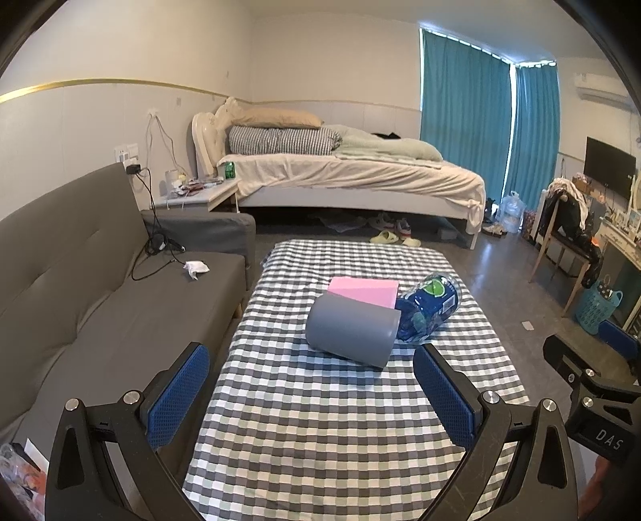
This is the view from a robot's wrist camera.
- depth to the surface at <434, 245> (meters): 1.748
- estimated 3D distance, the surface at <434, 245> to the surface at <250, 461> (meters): 1.912
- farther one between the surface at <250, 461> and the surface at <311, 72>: surface at <311, 72>
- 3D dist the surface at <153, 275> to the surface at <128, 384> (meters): 0.490
